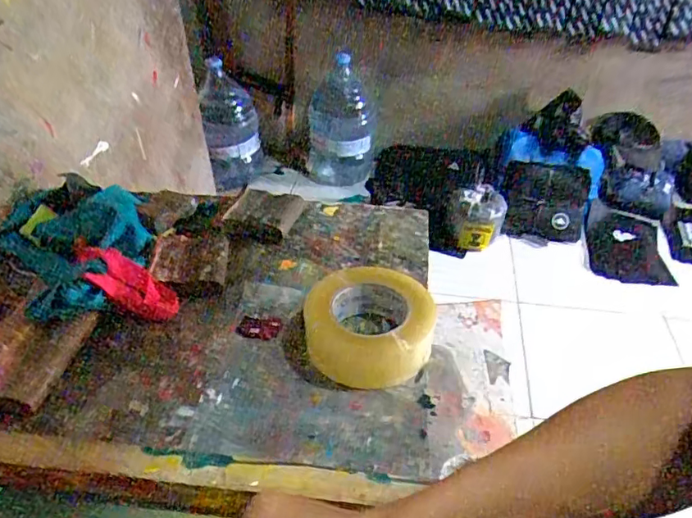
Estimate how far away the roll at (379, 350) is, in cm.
55.9
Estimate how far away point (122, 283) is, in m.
0.590
